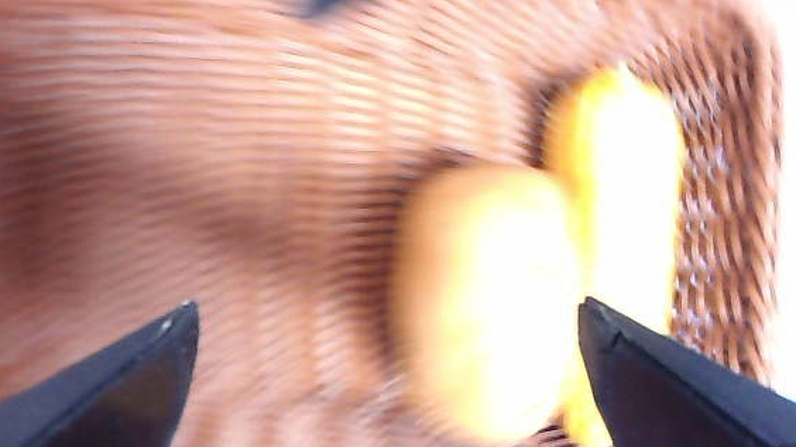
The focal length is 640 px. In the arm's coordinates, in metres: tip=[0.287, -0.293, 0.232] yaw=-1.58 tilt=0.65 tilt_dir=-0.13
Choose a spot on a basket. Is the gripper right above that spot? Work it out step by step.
Basket: at (155, 140)
Going straight down, the gripper lands at: (364, 346)
Error right in the picture ~ -0.069 m
Error up in the picture ~ 0.062 m
Picture right, in the arm's axes = (cos(yaw), sin(yaw)) = (cos(-1.58), sin(-1.58)) = (-0.009, -1.000)
Picture up, in the arm's axes = (-sin(yaw), cos(yaw)) = (1.000, -0.009)
Move = error right * picture right + error up * picture up = -0.069 * (-0.009, -1.000) + 0.062 * (1.000, -0.009) = (0.063, 0.068) m
Goal = tip + move = (0.287, -0.293) + (0.063, 0.068) = (0.350, -0.225) m
Length of the move = sqrt(0.063**2 + 0.068**2) = 0.093 m
Lined up (within 0.02 m)? 0.093 >= 0.02, so no
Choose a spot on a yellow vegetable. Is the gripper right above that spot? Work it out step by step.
Yellow vegetable: at (635, 175)
Going straight down, the gripper lands at: (364, 346)
Error right in the picture ~ 0.093 m
Error up in the picture ~ 0.057 m
Picture right, in the arm's axes = (cos(yaw), sin(yaw)) = (cos(-1.58), sin(-1.58)) = (-0.009, -1.000)
Picture up, in the arm's axes = (-sin(yaw), cos(yaw)) = (1.000, -0.009)
Move = error right * picture right + error up * picture up = 0.093 * (-0.009, -1.000) + 0.057 * (1.000, -0.009) = (0.056, -0.094) m
Goal = tip + move = (0.287, -0.293) + (0.056, -0.094) = (0.343, -0.387) m
Length of the move = sqrt(0.056**2 + (-0.094)**2) = 0.109 m
Lined up (within 0.02 m)? 0.109 >= 0.02, so no
